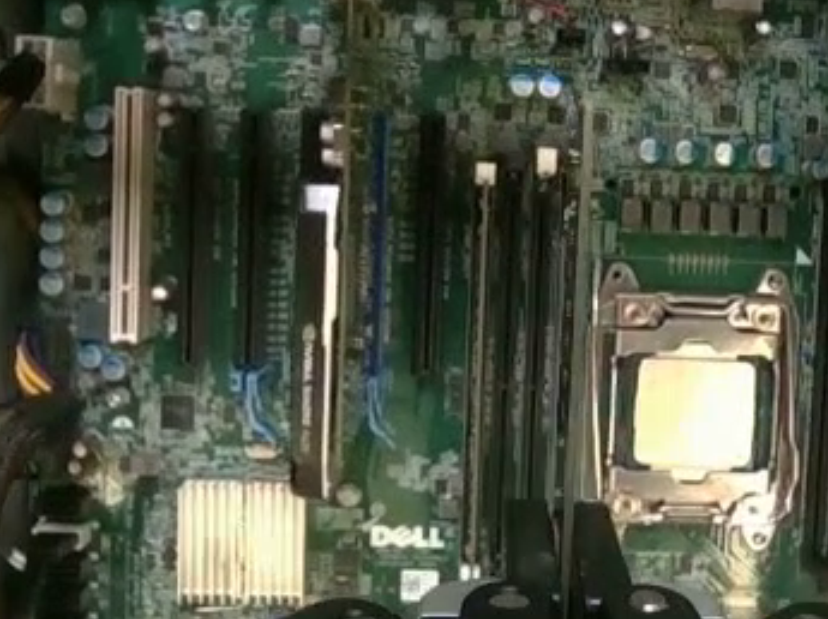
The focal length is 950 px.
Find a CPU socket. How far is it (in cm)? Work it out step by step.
Location: (692, 397)
Edge pixels: (687, 518), (697, 295)
Size in the image = sqrt((697 - 687)**2 + (518 - 295)**2) = 223 px
Real size ~ 8.0 cm
Distance from the camera = focal length * real size / size in the image = 950 * 8.0 / 223 = 34.1 cm
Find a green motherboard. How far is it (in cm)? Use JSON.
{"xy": [526, 152], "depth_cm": 32.0}
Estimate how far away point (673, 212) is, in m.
0.33
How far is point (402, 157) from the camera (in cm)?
33.2
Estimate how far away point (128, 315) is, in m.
0.32
